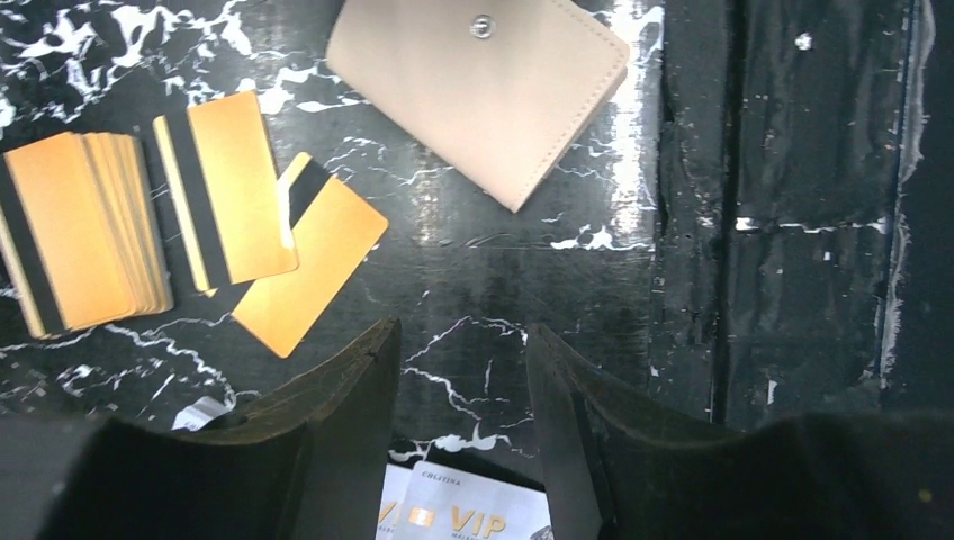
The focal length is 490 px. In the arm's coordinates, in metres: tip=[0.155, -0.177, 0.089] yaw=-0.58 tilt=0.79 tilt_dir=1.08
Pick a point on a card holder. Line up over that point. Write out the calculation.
Card holder: at (492, 73)
Going straight down, the gripper lands at: (478, 298)
Error right in the image ≈ 0.008 m
Error up in the image ≈ 0.092 m
Image right, in the arm's axes = (cos(yaw), sin(yaw)) = (cos(-0.58), sin(-0.58)) = (0.836, -0.548)
Image up, in the arm's axes = (-sin(yaw), cos(yaw)) = (0.548, 0.836)
Move = error right · image right + error up · image up = 0.008 · (0.836, -0.548) + 0.092 · (0.548, 0.836) = (0.057, 0.073) m
Target = tip + move = (0.155, -0.177) + (0.057, 0.073) = (0.212, -0.104) m
Length of the move = √(0.057² + 0.073²) = 0.093 m
Already lined up (within 0.02 m)? 0.093 ≥ 0.02, so no
